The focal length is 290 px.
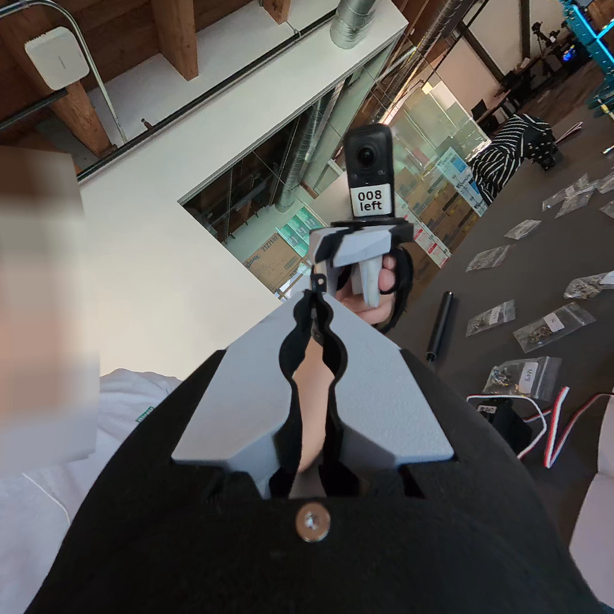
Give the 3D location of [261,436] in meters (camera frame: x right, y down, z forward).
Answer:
(-0.010, 0.030, 0.068)

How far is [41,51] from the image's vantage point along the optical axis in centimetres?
158.1

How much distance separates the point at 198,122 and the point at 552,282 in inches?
121.07

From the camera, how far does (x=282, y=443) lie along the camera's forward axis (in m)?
0.069

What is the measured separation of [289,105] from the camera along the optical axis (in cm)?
298.0

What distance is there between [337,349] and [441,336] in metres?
0.367

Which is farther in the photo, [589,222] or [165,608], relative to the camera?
[589,222]

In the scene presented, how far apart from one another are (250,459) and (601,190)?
0.558m

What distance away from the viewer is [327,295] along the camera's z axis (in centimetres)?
12.6

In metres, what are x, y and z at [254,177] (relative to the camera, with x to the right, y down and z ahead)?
(-0.777, -1.946, 4.533)

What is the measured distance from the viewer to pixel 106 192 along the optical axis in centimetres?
229.5

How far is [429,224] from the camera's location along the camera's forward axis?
3.310 metres

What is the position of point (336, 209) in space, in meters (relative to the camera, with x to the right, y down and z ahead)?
(0.308, -0.989, 3.033)

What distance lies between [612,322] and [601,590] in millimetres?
197

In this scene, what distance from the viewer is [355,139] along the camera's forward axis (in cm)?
27.1

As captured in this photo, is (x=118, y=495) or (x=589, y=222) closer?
(x=118, y=495)

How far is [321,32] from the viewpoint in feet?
10.549

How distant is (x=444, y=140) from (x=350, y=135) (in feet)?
13.645

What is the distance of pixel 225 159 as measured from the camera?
2687 mm

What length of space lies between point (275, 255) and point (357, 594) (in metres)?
2.798
